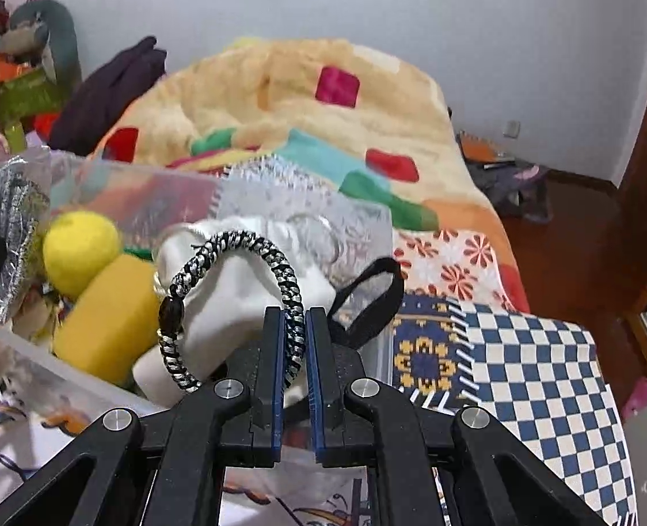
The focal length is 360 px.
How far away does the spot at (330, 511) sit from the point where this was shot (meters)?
0.138 m.

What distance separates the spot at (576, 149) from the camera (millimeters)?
1547 mm.

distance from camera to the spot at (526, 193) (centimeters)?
131.4 cm.

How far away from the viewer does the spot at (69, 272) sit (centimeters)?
14.9 cm.

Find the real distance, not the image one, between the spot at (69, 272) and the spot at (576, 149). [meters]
2.181 m.

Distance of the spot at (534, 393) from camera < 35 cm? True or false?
True.

